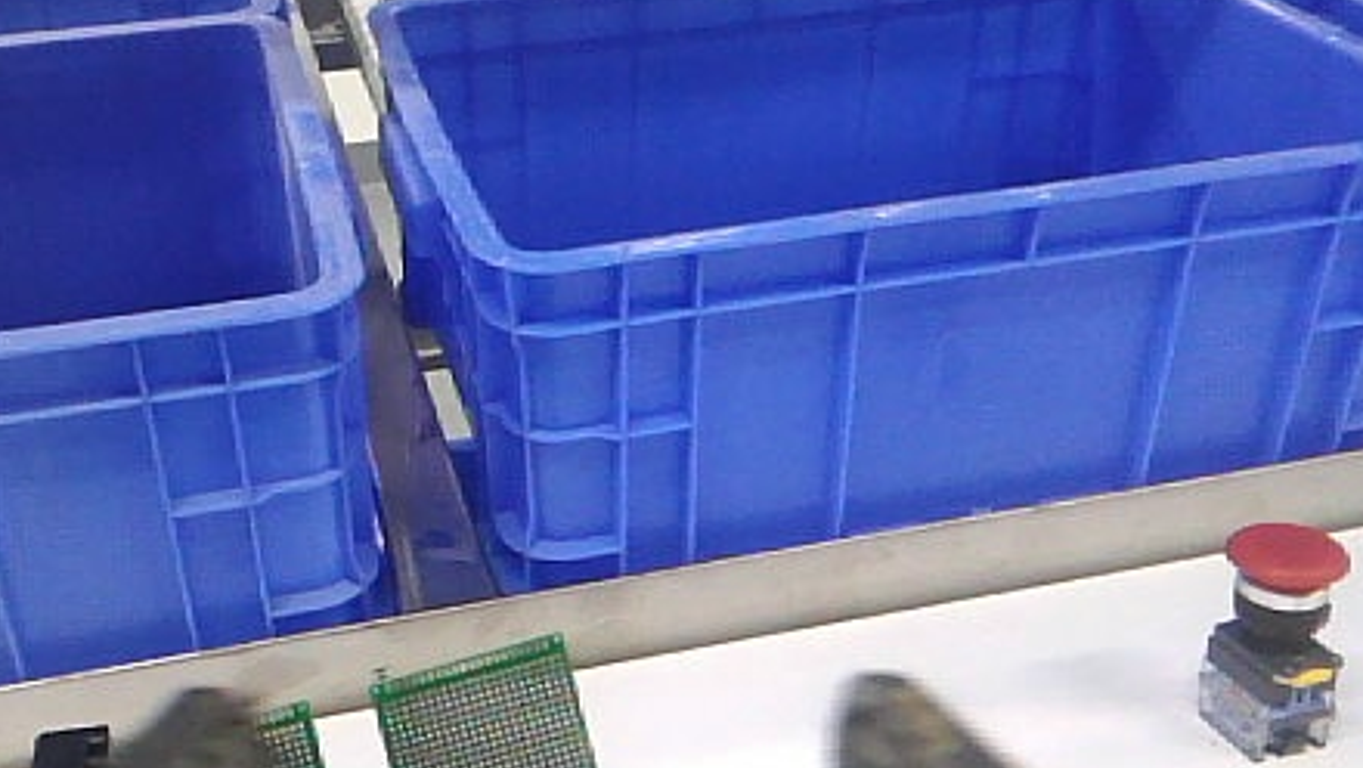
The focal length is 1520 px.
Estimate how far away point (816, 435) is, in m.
0.603
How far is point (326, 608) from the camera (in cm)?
58.8
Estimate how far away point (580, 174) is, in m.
0.840
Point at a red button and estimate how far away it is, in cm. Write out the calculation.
Pixel: (1284, 558)
Edges: (1231, 558), (1349, 558)
Span in pixels = 1349 - 1231 = 118 px
True span: about 3.8 cm
Distance from the camera = focal length * true span / span in pixels = 1520 * 3.8 / 118 = 48.9 cm
